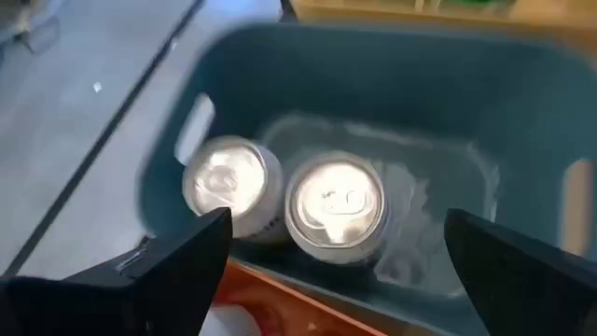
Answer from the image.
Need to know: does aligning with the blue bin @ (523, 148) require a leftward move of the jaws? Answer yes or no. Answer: no
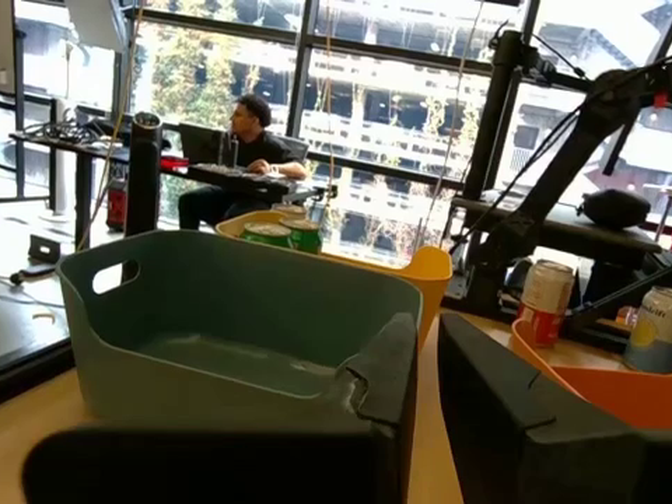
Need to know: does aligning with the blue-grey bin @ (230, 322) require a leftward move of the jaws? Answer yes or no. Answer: yes
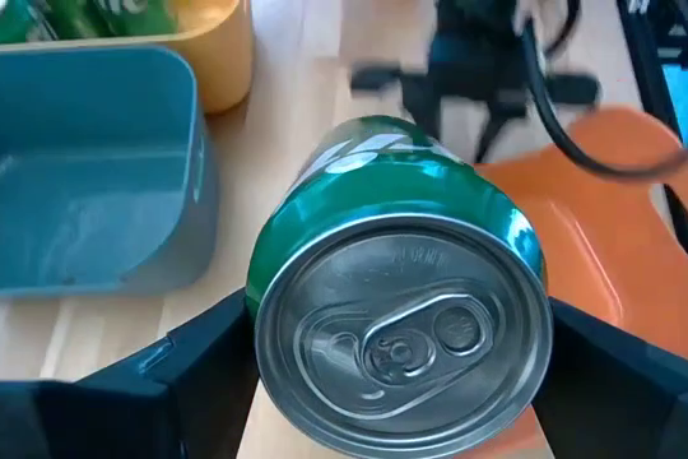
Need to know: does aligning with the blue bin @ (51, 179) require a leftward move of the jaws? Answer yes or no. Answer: yes
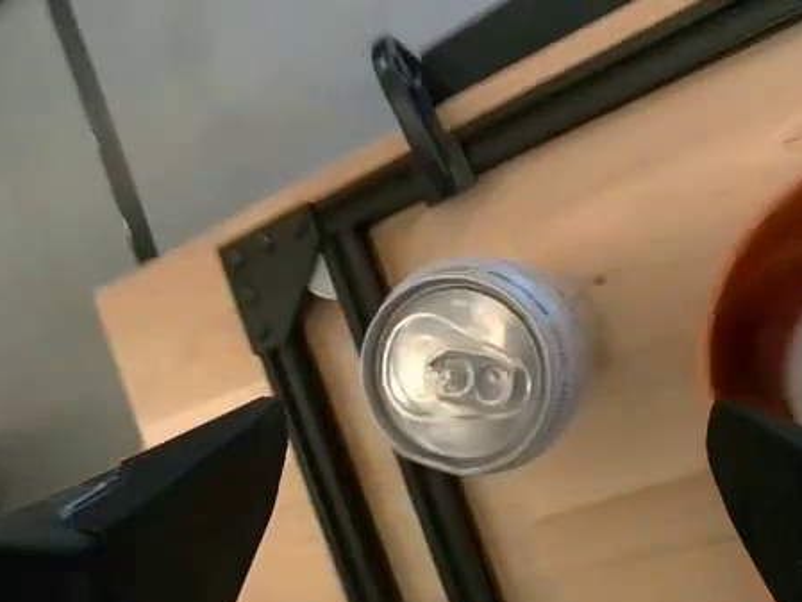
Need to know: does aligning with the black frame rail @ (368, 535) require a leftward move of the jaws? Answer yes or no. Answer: yes
